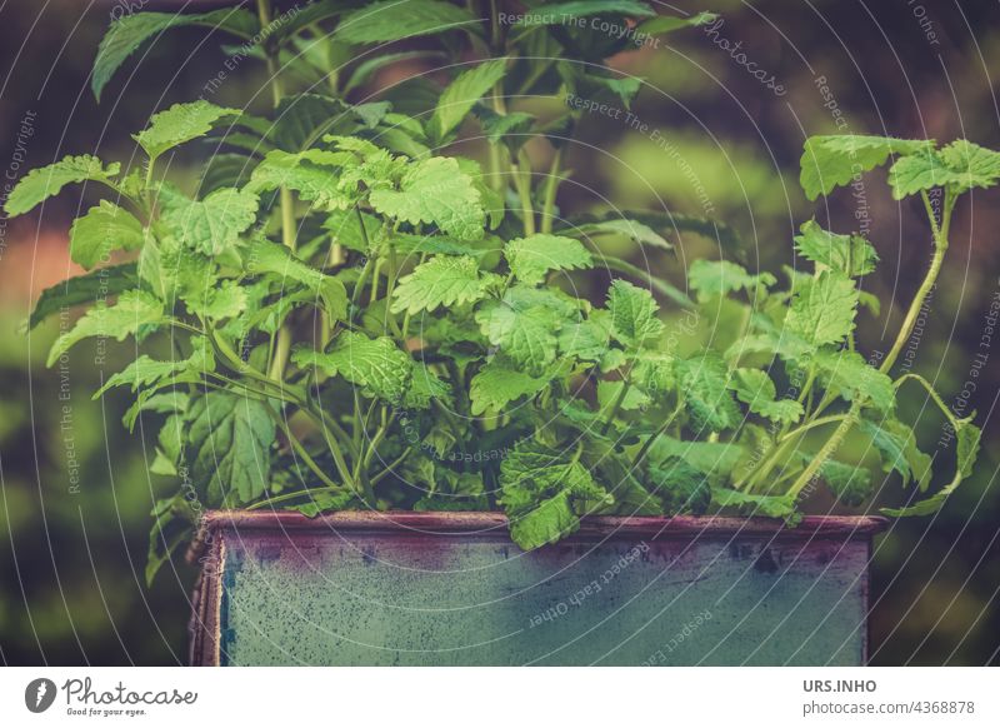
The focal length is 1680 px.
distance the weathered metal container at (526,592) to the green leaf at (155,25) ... 30 centimeters
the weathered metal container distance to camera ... 69 centimeters
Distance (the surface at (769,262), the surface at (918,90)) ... 11 centimeters
